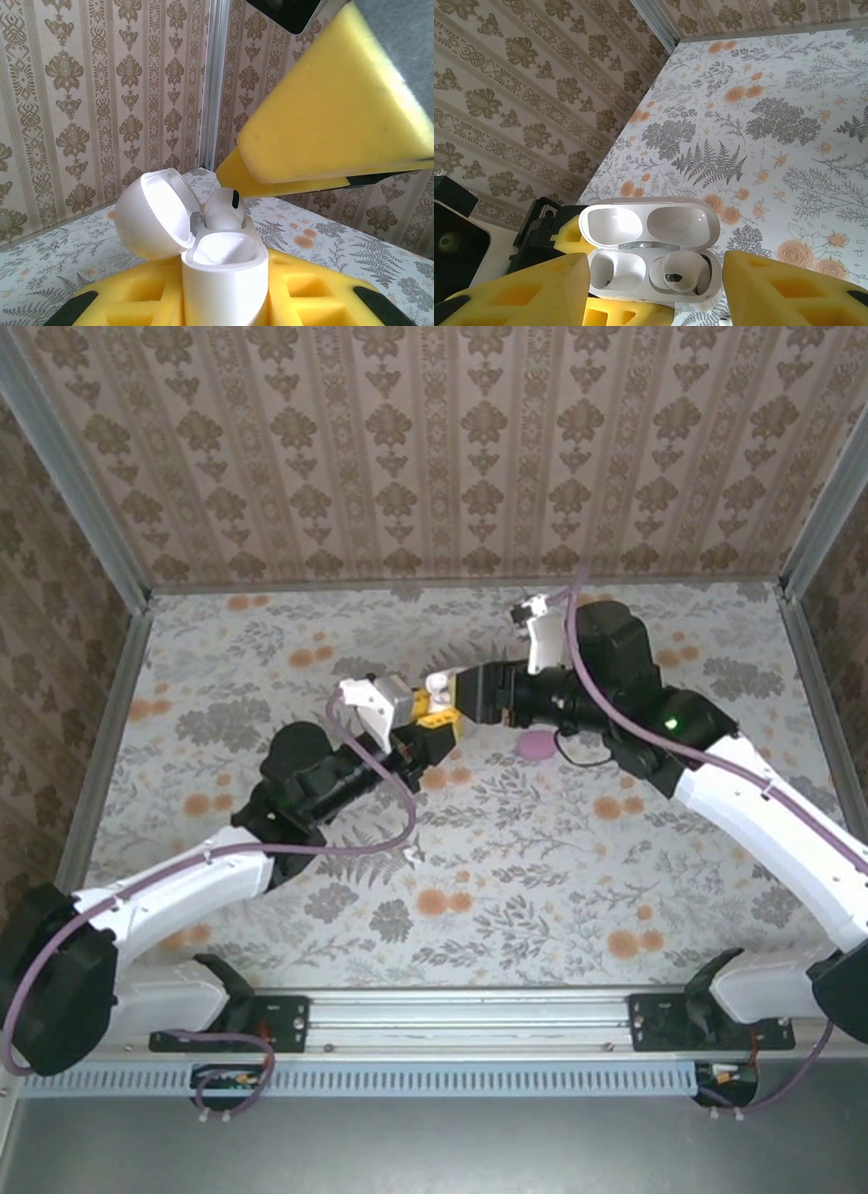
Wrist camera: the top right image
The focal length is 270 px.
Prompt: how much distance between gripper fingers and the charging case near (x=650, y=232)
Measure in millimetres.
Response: 17 mm

